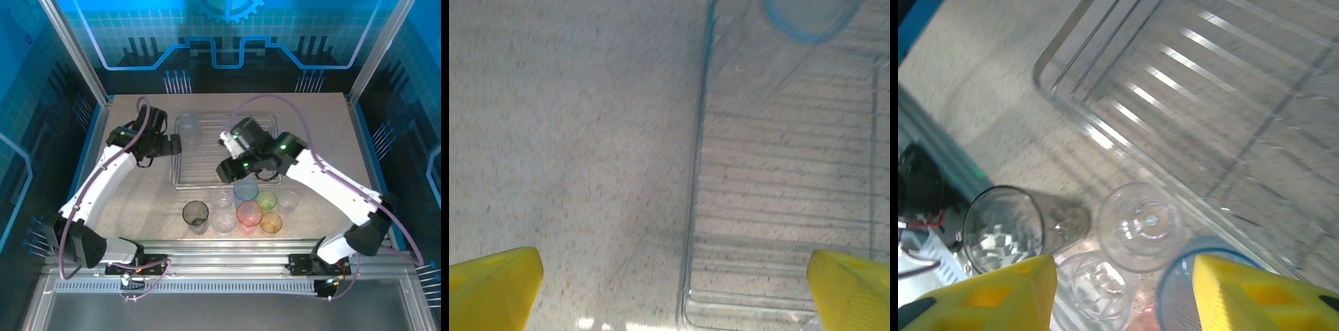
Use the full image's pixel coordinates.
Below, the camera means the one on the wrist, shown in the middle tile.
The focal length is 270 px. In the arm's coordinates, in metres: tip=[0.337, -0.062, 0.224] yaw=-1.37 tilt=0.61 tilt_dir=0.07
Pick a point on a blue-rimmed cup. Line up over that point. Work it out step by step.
Blue-rimmed cup: pixel (772, 69)
Spot straight below the gripper: (657, 219)
Gap right in the image ≈ 0.090 m
Gap up in the image ≈ 0.127 m
Image right, in the arm's axes = (cos(yaw), sin(yaw)) = (cos(-1.37), sin(-1.37)) = (0.199, -0.980)
Image up, in the arm's axes = (-sin(yaw), cos(yaw)) = (0.980, 0.199)
Move = gap right × image right + gap up × image up = 0.090 × (0.199, -0.980) + 0.127 × (0.980, 0.199) = (0.142, -0.063) m
New position = tip + move = (0.337, -0.062) + (0.142, -0.063) = (0.479, -0.125) m
Distance to move = √(0.142² + (-0.063)²) = 0.155 m
Already lined up (within 0.02 m)? 0.155 ≥ 0.02, so no
